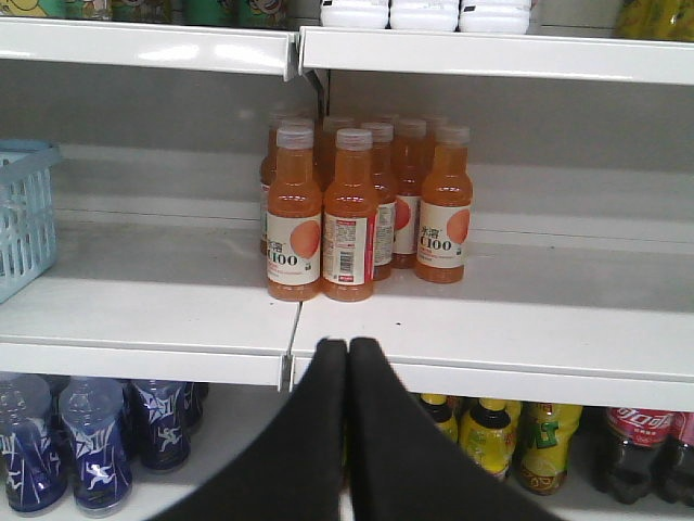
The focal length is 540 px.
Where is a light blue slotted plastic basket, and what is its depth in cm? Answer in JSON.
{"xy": [27, 225], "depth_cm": 61.6}
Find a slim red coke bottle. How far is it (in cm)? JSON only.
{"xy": [632, 440], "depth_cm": 70.9}
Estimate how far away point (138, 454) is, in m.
0.769
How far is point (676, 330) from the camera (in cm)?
60.8
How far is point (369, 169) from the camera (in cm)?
60.0
